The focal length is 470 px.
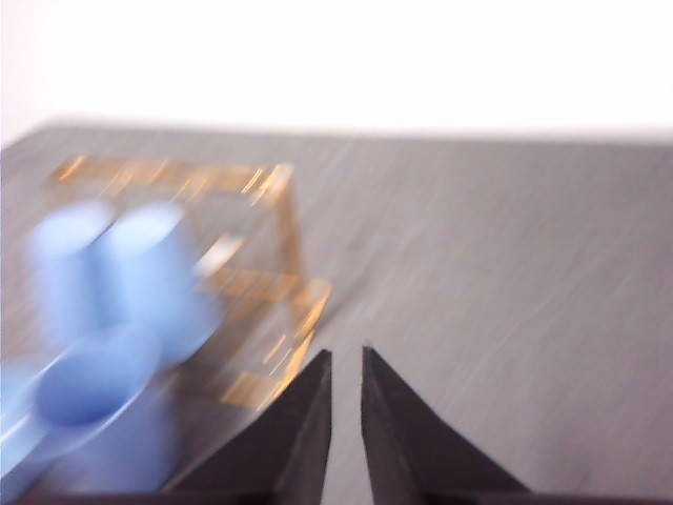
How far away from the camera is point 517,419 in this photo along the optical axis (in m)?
0.379

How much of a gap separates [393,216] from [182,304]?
0.304m

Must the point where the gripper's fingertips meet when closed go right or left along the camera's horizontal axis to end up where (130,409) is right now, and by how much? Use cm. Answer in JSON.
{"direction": "left", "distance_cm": 13.7}

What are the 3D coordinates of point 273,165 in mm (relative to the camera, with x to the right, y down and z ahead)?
(-111, -134, 745)

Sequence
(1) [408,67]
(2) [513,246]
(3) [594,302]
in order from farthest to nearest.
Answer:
(1) [408,67] → (2) [513,246] → (3) [594,302]

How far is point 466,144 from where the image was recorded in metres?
0.727

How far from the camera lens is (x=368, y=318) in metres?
0.481

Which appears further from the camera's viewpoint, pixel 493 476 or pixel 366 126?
pixel 366 126

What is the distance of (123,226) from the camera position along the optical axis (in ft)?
1.292

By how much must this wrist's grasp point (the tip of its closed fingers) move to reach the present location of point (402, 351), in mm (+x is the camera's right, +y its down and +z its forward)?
(53, 65, 320)

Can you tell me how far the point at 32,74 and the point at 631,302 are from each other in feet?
3.578

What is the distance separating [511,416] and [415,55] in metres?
0.526

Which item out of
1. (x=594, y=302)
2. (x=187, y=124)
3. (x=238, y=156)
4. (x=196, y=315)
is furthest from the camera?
(x=187, y=124)

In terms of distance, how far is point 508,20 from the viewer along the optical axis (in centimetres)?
63.5

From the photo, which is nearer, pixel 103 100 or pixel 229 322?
pixel 229 322

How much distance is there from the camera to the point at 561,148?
688mm

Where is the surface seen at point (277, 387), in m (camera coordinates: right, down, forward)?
(-0.061, 0.123, 0.428)

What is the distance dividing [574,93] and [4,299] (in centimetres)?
78.7

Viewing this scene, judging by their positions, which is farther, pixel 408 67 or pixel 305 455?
pixel 408 67

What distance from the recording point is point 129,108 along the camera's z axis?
91.9 centimetres

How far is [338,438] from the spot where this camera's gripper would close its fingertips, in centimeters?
28.8

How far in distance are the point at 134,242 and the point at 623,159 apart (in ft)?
2.037

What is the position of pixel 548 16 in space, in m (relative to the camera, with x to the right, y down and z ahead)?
(0.264, -0.305, 0.619)

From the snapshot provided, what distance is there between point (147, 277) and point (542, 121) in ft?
1.948

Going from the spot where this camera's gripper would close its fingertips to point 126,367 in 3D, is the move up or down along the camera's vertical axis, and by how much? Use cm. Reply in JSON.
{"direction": "down", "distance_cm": 5.6}

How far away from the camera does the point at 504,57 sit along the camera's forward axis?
66.5 centimetres

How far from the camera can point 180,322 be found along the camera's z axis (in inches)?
15.94
